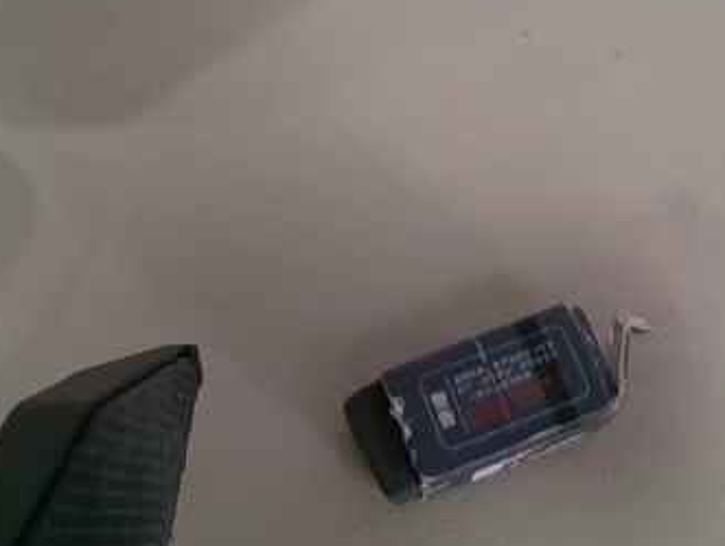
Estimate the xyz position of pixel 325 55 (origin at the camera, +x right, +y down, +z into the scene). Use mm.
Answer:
(-6, -36, 146)

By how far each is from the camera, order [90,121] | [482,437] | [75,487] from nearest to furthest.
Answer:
[75,487], [482,437], [90,121]

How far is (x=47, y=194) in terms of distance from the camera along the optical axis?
13.0cm

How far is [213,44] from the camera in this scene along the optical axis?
0.15 meters

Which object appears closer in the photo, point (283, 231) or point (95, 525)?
point (95, 525)

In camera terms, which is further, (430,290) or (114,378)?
(430,290)

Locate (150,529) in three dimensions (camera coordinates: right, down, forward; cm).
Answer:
(-2.1, 2.5, 8.6)

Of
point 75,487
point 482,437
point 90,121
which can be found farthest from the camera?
point 90,121

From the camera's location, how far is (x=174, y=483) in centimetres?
9.6

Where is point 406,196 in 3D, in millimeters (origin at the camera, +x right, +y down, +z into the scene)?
(7, -12, 136)

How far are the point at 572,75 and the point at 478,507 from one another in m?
0.07

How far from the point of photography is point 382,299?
0.13 m

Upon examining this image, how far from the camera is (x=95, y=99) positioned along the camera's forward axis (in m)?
0.14

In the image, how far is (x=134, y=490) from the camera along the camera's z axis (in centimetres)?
8.3

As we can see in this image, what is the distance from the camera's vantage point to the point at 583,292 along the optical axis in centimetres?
13.0

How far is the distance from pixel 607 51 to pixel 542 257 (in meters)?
0.04

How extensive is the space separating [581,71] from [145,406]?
94mm

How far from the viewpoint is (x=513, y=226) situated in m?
0.13

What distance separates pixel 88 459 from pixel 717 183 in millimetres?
106

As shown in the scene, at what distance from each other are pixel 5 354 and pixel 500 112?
84 millimetres

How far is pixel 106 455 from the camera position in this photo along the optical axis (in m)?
0.08

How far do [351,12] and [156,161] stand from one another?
0.04 metres

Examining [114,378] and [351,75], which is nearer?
[114,378]
